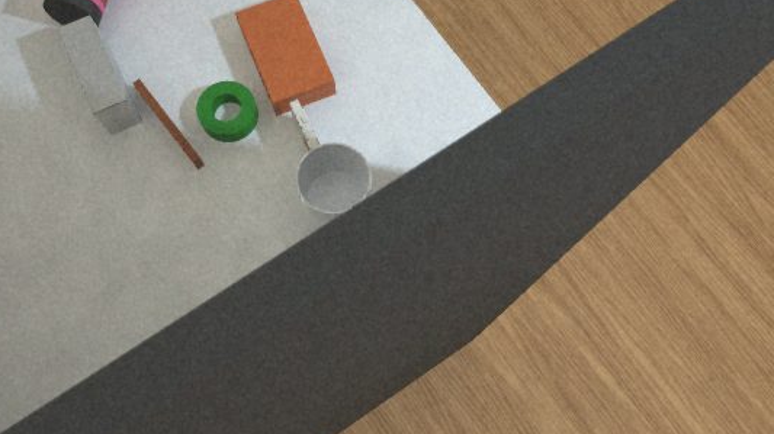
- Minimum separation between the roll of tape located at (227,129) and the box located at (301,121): 3.9cm
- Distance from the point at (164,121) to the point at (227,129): 6.6cm
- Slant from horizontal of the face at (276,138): 0 deg
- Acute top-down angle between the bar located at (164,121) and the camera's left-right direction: 52 deg
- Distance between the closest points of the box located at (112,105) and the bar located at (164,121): 0.9cm
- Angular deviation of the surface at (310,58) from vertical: 90 deg
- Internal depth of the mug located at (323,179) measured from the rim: 5.6cm
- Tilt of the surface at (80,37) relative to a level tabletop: 0 deg
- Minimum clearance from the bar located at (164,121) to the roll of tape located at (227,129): 2.2cm
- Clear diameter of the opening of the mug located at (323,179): 6.9cm
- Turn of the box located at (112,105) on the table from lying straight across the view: 64 deg
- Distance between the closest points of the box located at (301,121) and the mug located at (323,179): 0.6cm
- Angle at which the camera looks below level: 71 deg
